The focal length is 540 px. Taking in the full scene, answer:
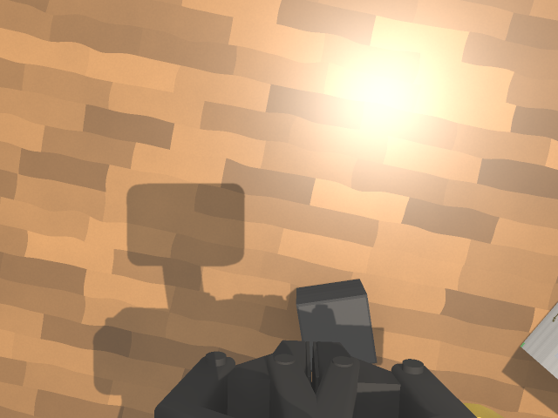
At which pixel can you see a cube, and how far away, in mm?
(337, 317), 214 mm

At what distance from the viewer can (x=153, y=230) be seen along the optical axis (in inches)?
9.53

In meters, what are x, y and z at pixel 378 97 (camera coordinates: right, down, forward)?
(0.043, -0.048, 0.232)

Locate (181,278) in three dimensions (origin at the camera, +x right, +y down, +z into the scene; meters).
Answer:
(-0.044, 0.031, 0.244)

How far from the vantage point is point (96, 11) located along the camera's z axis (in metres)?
0.233

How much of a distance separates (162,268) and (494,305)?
5.83 inches

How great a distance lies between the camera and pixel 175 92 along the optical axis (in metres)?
0.235

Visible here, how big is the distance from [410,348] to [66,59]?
197 mm

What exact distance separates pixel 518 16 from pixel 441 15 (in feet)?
0.104

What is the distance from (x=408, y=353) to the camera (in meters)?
0.244

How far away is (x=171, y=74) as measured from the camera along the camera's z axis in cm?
23.5

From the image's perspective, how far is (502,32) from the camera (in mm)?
228

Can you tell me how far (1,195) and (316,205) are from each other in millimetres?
140

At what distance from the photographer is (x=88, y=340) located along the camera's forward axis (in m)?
0.248

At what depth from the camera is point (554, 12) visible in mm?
226
